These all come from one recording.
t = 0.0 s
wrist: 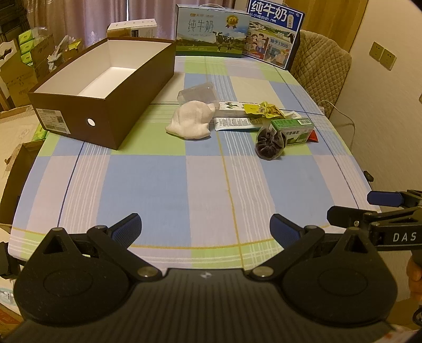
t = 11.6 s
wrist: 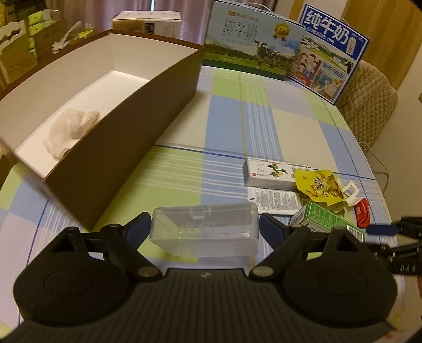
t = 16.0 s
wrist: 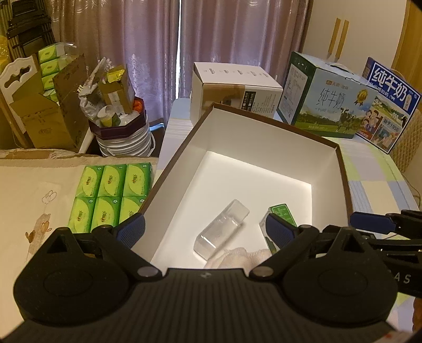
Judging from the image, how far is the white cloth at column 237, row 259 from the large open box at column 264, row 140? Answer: roughly 0.214 m
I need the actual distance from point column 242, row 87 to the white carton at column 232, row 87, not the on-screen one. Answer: roughly 0.021 m
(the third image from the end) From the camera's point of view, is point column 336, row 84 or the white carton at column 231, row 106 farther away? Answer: point column 336, row 84
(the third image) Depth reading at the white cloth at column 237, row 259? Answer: roughly 0.213 m
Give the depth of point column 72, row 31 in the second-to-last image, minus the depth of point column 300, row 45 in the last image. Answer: -0.367 m
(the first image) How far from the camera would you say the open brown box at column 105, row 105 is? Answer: roughly 0.268 m
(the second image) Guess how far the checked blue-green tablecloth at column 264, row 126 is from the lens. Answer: roughly 0.382 m
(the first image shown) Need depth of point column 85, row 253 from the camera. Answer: roughly 0.078 m
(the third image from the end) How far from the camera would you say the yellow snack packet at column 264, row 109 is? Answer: roughly 0.426 m
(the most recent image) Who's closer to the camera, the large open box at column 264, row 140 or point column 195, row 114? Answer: the large open box at column 264, row 140
